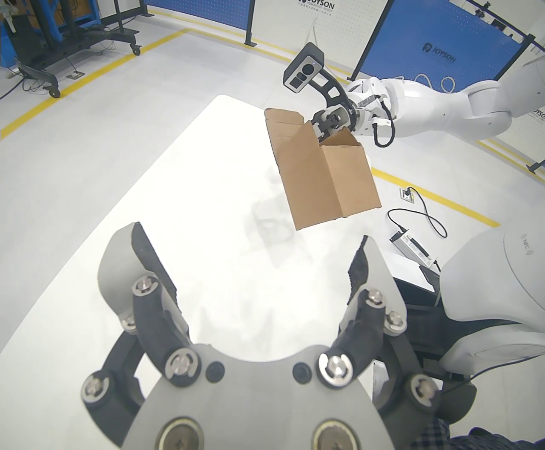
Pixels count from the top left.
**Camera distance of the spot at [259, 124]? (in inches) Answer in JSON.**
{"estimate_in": 26.5}

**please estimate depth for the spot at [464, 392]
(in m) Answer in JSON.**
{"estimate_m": 0.570}

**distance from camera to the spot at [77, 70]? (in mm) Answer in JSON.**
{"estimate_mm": 1628}

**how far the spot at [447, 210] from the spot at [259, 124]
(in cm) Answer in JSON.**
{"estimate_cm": 187.8}

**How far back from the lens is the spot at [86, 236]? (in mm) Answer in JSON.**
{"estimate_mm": 952}

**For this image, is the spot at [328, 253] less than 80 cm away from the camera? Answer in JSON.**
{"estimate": true}

